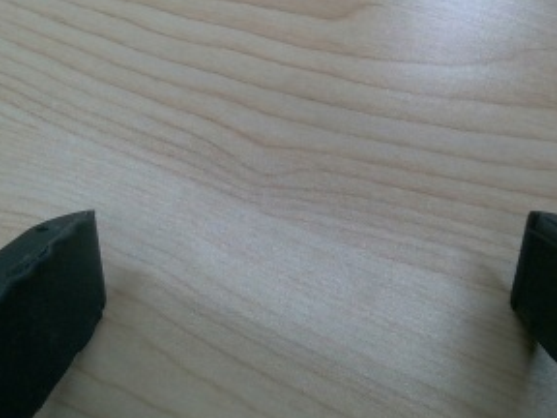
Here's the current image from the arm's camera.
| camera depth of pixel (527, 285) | 3.2 inches |
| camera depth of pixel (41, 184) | 4.3 inches |
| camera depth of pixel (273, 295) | 3.8 inches |
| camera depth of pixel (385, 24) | 5.3 inches |
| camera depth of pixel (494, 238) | 4.1 inches |
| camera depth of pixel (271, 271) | 3.9 inches |
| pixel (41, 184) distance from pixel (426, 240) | 3.9 inches |
